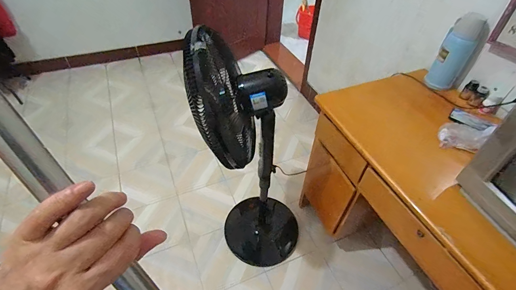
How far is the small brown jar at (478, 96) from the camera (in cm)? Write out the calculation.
Endpoints: (486, 87), (471, 106)
Physical span ≈ 9.4 cm
Span in the image = √((486 - 471)² + (106 - 87)²) = 24 px
Focal length ≈ 280 px
Distance from the camera = focal length × physical span / span in the image = 280 × 9.4 / 24 = 109.7 cm
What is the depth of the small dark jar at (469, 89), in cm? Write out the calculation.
Endpoints: (477, 80), (461, 98)
Physical span ≈ 9.6 cm
Span in the image = √((477 - 461)² + (98 - 80)²) = 24 px
Distance from the camera = focal length × physical span / span in the image = 280 × 9.6 / 24 = 112.0 cm
